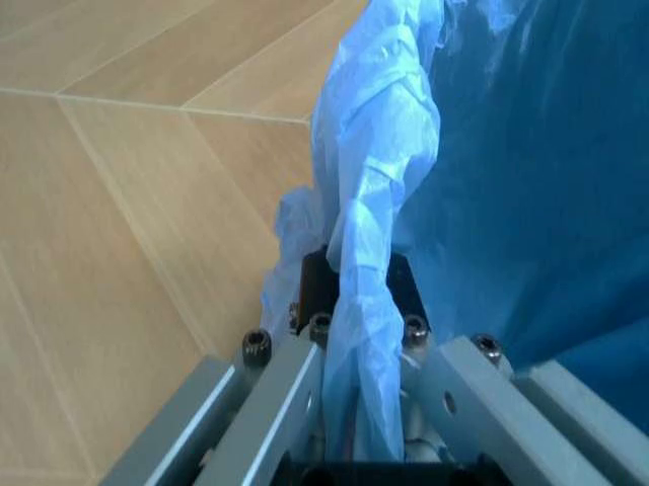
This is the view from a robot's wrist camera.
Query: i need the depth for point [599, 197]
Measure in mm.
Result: 189
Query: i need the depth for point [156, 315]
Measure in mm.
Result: 415
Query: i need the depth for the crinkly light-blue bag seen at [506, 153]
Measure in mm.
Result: 205
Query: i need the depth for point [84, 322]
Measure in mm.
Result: 405
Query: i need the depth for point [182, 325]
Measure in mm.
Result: 414
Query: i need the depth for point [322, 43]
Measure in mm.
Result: 628
